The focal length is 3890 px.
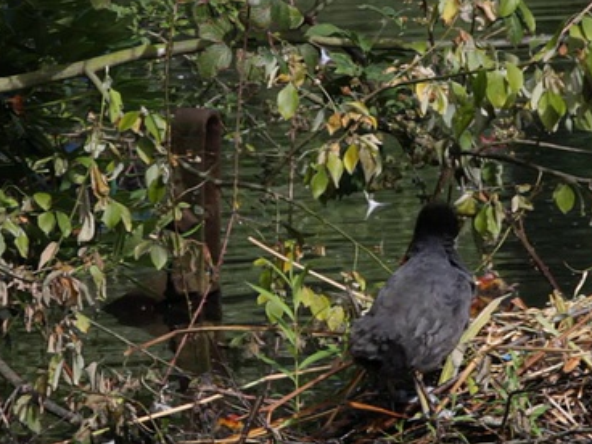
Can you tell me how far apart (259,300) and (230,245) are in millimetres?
9413

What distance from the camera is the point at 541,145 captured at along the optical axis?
54.2 ft

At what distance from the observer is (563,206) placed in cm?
1606

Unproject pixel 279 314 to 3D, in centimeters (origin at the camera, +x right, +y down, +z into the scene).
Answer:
(-7, 38, 1584)

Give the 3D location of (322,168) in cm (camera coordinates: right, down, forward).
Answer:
(10, -21, 1483)

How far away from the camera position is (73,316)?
1613cm

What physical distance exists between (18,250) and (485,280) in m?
2.24

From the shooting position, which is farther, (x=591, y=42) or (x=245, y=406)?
(x=245, y=406)

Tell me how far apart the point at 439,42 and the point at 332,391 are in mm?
2419

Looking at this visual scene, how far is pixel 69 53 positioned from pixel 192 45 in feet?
8.63

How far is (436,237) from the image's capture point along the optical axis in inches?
619

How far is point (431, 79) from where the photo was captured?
14.8 m

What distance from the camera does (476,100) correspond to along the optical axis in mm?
13992

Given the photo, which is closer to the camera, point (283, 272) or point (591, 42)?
point (591, 42)

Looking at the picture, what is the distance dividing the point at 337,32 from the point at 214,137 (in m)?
5.55

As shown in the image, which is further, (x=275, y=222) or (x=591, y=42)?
(x=275, y=222)

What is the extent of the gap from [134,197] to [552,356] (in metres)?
3.33

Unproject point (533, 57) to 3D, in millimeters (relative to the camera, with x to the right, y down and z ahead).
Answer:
(868, -603, 14235)

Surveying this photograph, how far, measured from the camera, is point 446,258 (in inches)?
615

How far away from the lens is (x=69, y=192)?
749 inches

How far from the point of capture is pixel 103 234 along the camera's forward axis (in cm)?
2014
